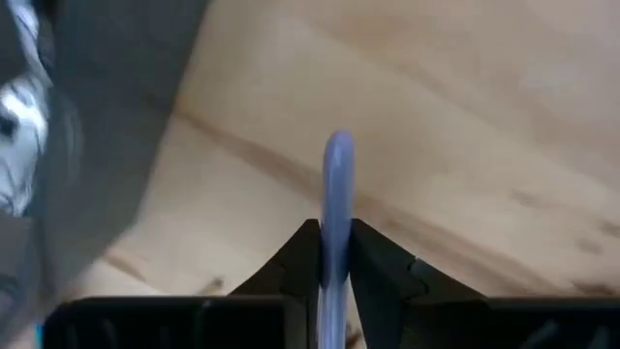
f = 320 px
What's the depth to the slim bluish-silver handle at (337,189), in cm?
8.9 cm
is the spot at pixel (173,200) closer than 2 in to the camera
No
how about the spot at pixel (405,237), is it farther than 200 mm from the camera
No
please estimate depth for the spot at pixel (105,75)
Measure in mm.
110 mm
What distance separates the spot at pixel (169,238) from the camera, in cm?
14.4 cm
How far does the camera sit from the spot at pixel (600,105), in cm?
9.5 cm
